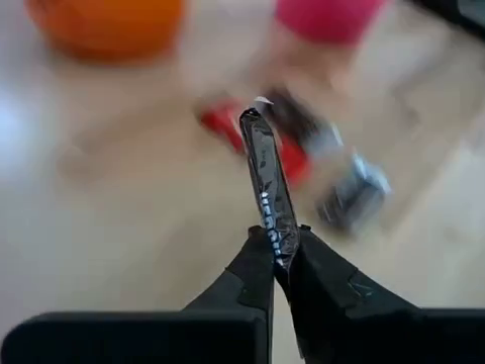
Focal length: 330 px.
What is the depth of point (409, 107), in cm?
32.3
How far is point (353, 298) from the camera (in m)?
0.062
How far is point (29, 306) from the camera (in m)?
0.143
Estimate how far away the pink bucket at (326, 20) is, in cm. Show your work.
Real size ≈ 9.6 cm
Edges: (282, 22), (370, 22)
Size in the image = 370 - 282 = 88 px
Depth = focal length · real size / size in the image = 330 · 9.6 / 88 = 36.0 cm
